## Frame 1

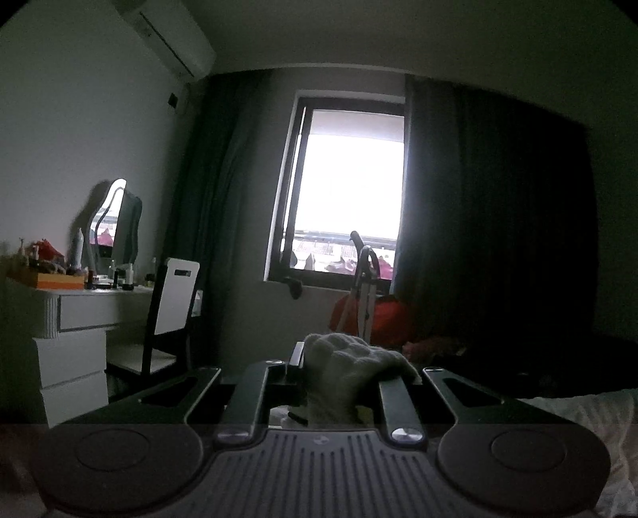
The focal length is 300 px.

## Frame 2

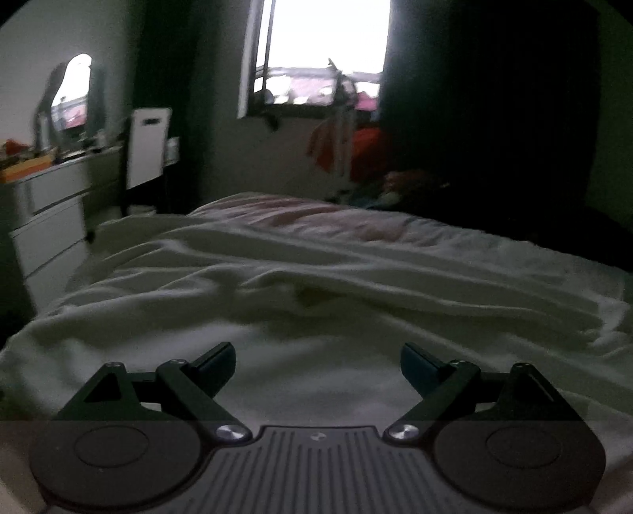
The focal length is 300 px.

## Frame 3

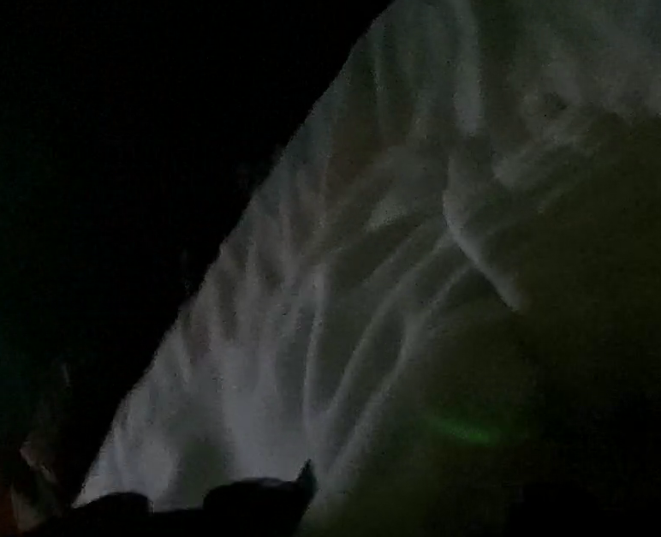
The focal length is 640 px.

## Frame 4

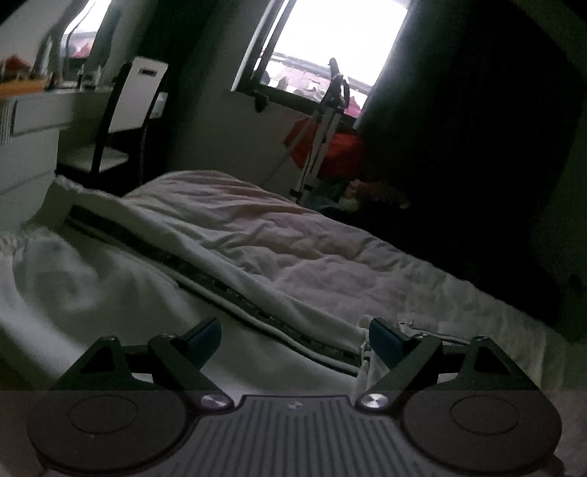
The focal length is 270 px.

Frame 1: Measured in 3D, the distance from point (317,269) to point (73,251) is 150 centimeters.
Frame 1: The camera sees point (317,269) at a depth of 201 centimeters.
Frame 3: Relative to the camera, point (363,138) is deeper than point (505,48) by 8 centimeters.
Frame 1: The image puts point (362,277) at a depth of 129 centimeters.
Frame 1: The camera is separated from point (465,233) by 156 centimeters.
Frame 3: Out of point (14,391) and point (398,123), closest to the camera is point (398,123).
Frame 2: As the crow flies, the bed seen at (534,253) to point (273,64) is 183 centimeters.
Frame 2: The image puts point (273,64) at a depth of 153 centimeters.
